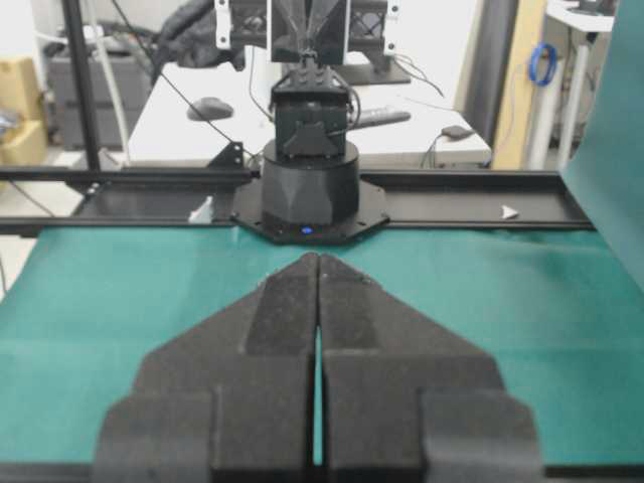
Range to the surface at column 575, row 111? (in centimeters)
Close to 233.5 cm.

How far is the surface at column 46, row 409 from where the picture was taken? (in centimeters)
Maybe 53.4 cm.

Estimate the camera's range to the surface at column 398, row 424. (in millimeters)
That's 79 mm.

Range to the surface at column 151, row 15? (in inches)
Close to 126.1 in.

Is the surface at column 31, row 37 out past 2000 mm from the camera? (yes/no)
yes

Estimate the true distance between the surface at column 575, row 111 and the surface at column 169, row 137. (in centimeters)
My estimate is 170.3 cm.

